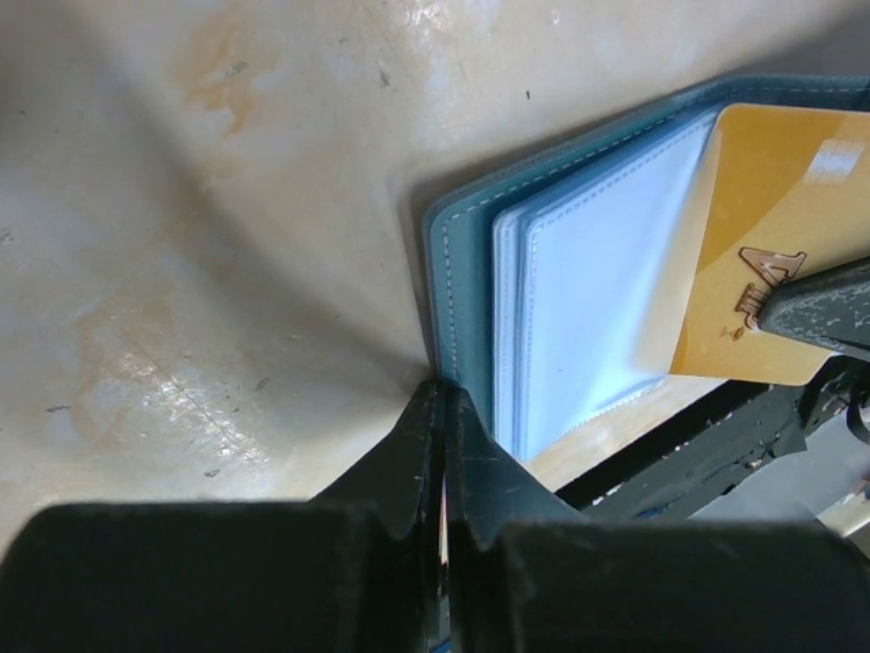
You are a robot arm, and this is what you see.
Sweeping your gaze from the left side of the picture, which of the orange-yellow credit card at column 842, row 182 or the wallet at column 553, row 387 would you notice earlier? the wallet
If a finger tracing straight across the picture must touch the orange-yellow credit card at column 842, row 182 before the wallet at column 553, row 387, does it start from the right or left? right
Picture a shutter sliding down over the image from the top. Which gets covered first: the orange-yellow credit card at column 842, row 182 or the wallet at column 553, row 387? the orange-yellow credit card
